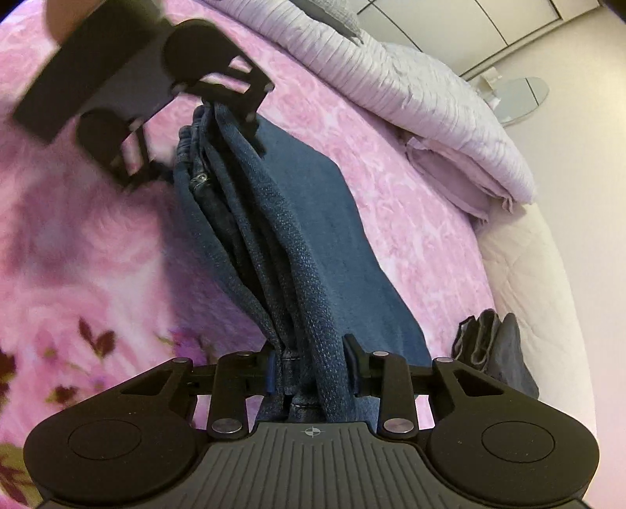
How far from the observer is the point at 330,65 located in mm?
532

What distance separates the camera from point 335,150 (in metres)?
0.48

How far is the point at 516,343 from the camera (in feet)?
1.57

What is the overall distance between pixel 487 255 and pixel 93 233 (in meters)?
1.02

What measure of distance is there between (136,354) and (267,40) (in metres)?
0.67

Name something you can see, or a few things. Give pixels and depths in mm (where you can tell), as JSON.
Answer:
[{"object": "dark folded garment", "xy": [493, 348], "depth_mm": 437}, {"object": "pink floral bedspread", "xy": [78, 255], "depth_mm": 168}, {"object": "round glass table", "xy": [520, 98]}, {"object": "lilac quilt", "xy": [411, 102], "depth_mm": 603}, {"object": "cream mattress", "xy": [527, 274], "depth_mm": 723}]

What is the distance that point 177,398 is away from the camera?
6.9 cm

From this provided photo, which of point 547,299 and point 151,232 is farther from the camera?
point 547,299

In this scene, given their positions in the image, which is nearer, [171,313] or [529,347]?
[171,313]

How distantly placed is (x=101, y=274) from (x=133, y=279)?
2.6cm

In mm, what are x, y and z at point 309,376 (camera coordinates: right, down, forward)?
(0, 37, 103)

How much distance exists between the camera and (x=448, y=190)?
0.82 meters

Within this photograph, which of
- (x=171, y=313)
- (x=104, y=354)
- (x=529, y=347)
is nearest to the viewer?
(x=104, y=354)

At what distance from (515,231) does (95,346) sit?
1088 mm

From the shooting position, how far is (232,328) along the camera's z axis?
232mm

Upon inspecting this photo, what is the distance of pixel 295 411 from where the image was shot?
0.10m

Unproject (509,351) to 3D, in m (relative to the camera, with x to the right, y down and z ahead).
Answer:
(0.378, 0.142, 0.448)

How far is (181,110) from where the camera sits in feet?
0.92
